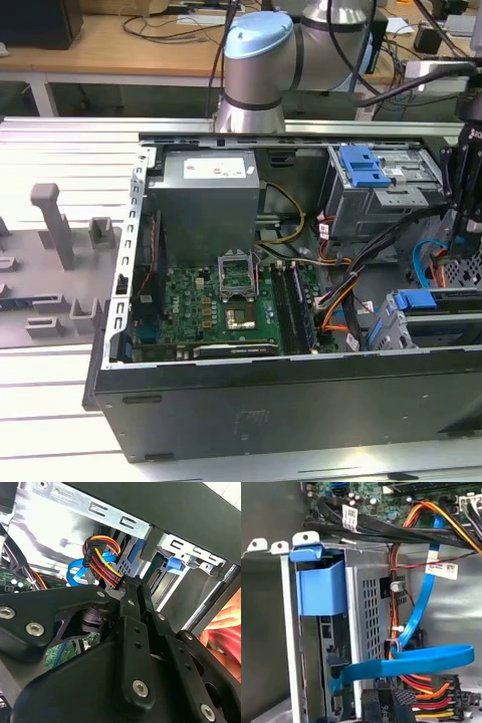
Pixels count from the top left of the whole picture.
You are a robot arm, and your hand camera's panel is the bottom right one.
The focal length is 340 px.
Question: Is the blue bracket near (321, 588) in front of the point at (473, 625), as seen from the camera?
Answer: Yep

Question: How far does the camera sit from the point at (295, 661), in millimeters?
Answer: 211 millimeters, roughly.

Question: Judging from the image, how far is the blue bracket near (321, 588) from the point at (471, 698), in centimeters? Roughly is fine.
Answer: About 17 centimeters, straight-line.

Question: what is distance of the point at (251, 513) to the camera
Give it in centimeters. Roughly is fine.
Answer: Its depth is about 25 centimeters.

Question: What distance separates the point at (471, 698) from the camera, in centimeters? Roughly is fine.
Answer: Its depth is about 29 centimeters.

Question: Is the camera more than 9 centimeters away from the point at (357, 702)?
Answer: Yep

